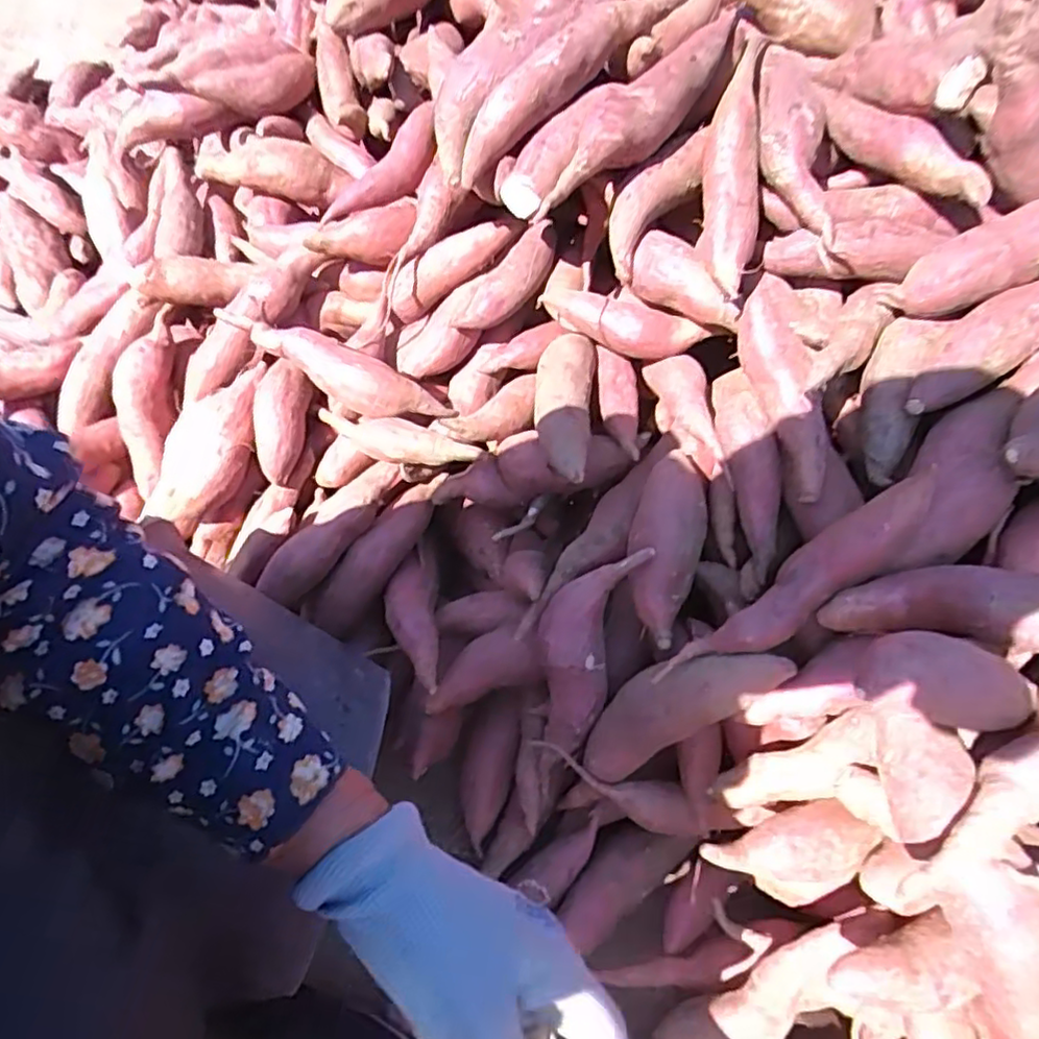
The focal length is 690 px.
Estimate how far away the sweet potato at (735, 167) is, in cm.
47.8
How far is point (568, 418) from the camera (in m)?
0.506
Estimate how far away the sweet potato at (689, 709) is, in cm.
44.3
